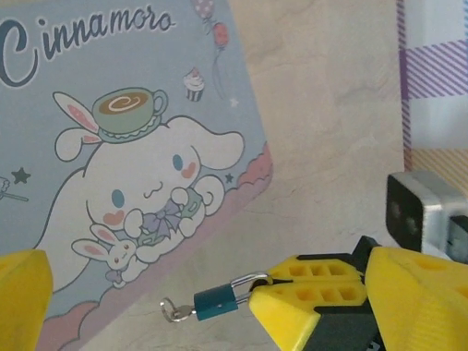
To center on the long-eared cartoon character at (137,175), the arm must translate left.
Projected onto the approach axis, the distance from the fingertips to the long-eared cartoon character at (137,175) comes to 0.067 m.
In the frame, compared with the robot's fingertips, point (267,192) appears higher.
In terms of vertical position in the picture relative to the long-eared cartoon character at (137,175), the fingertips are further down.
